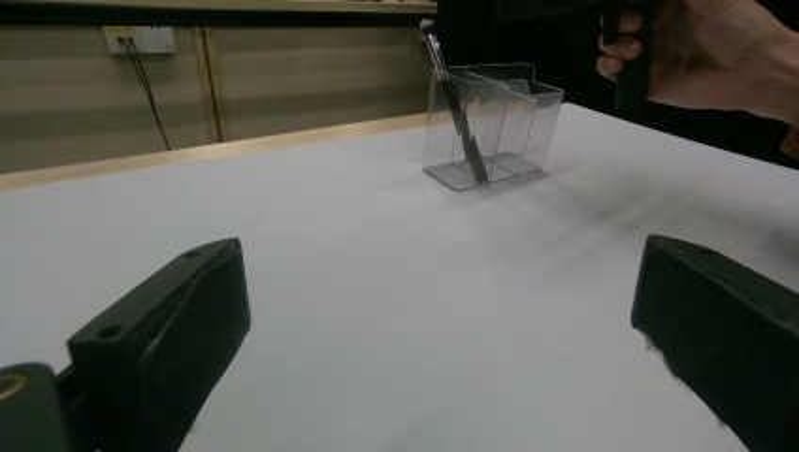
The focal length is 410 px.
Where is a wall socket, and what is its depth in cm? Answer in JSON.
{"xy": [153, 38], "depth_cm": 119.0}
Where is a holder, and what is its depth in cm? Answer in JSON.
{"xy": [509, 104], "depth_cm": 36.3}
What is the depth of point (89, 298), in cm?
23.3
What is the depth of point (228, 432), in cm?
17.3
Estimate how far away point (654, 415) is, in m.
0.196
